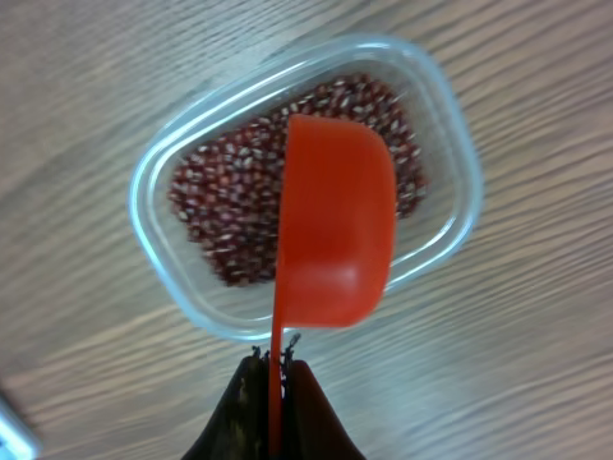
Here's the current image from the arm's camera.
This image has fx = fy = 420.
Is the spot at (317, 156) or is the spot at (503, 300) the farther one from the camera?

The spot at (503, 300)

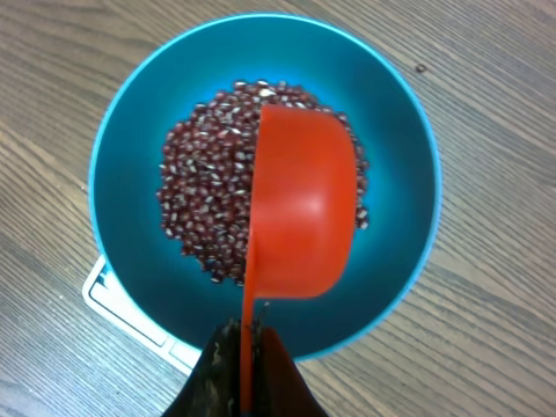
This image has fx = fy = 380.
Is the spot at (547, 70) or is the spot at (284, 27) the farther one from the camera?

The spot at (547, 70)

